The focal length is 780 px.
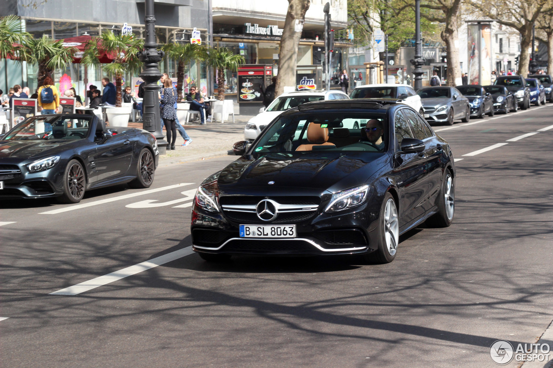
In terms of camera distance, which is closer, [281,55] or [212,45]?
[281,55]

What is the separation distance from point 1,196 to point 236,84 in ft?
108

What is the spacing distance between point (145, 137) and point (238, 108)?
78.3ft

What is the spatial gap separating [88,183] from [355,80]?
1848 inches

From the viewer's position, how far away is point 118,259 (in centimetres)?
771

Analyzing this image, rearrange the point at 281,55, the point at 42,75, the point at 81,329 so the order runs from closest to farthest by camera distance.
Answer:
the point at 81,329, the point at 42,75, the point at 281,55

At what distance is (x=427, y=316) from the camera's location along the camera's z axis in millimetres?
5438

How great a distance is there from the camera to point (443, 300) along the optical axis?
5.89 metres

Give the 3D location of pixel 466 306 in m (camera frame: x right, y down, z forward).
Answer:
(1.39, 0.90, 5.70)

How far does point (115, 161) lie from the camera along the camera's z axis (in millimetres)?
12719

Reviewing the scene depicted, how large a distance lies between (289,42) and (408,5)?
72.5ft

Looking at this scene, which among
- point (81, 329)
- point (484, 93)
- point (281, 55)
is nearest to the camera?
point (81, 329)

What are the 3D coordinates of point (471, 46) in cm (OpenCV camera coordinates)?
(1232, -871, 4916)

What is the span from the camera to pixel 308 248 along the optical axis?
661cm

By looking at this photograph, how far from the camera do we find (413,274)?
6738 mm

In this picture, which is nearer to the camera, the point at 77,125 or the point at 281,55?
the point at 77,125

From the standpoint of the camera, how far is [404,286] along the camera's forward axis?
632 cm

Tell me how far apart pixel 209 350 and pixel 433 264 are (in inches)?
117

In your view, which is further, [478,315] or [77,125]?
[77,125]

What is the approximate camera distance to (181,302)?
5965 mm

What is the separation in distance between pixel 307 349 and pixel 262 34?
138 feet

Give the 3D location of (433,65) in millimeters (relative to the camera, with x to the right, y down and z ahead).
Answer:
(15926, -11972, 78688)

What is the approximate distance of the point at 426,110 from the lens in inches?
1137
